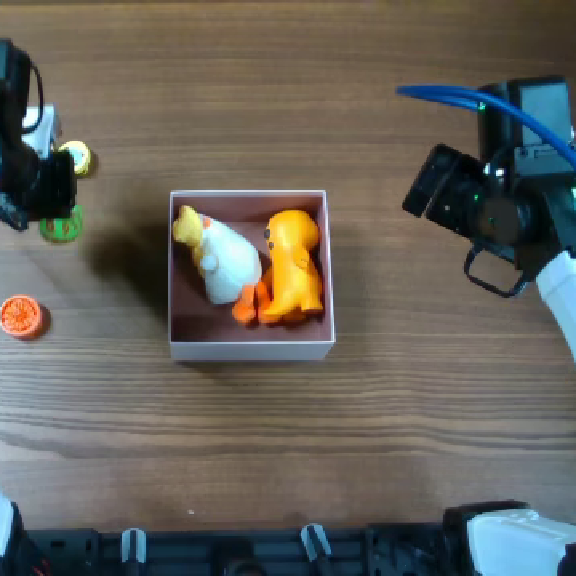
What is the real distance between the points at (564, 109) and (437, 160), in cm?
15.6
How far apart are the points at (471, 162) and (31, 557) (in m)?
0.571
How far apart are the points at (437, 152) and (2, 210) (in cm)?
44.2
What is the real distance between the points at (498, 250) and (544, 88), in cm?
17.5
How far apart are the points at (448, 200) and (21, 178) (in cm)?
40.4
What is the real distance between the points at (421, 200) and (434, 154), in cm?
4.4
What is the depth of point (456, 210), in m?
0.657
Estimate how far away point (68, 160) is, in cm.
77.5
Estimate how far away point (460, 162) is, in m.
0.652
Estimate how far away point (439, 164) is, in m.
0.673
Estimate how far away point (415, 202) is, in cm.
68.6
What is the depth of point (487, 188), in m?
0.608
